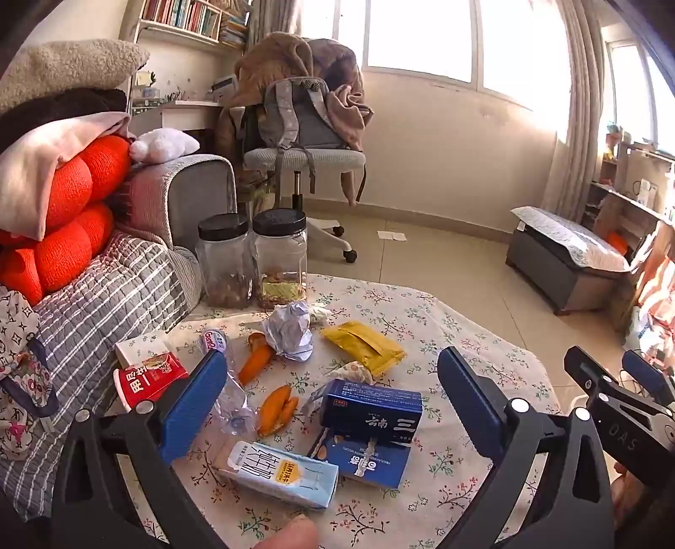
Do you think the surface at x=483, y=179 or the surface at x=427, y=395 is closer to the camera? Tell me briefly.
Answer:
The surface at x=427, y=395 is in front.
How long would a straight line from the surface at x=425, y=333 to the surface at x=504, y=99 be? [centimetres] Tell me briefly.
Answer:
About 180.2 centimeters apart.
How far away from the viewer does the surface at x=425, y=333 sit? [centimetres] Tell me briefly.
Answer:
I'd estimate 42.1 centimeters.
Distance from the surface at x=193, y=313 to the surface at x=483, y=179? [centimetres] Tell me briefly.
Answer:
I get 183.2 centimeters.
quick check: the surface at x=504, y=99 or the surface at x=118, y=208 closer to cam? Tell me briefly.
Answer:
Should be the surface at x=118, y=208.
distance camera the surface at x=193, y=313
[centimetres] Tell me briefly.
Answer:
I'd say 43.3 centimeters.
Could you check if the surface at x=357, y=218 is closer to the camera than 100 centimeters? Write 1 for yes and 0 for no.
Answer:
0
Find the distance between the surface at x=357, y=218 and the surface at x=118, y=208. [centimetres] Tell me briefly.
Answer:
152.6 centimeters or so.
